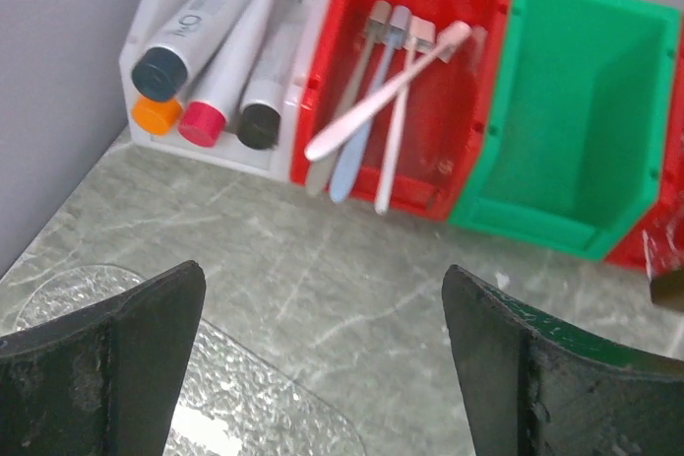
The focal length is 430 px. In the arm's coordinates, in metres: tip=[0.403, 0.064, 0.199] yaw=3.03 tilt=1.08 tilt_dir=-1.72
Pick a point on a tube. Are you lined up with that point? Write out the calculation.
Tube: at (184, 42)
Spot straight below the gripper: (315, 290)
Offset right in the image ≈ -0.085 m
Offset up in the image ≈ 0.145 m
Image right, in the arm's axes = (cos(yaw), sin(yaw)) = (cos(3.03), sin(3.03)) = (-0.994, 0.111)
Image up, in the arm's axes = (-sin(yaw), cos(yaw)) = (-0.111, -0.994)
Move = offset right * image right + offset up * image up = -0.085 * (-0.994, 0.111) + 0.145 * (-0.111, -0.994) = (0.068, -0.154) m
New position = tip + move = (0.403, 0.064) + (0.068, -0.154) = (0.471, -0.090) m
Length of the move = sqrt(0.068^2 + (-0.154)^2) = 0.168 m
Lined up (within 0.02 m)? 0.168 >= 0.02, so no
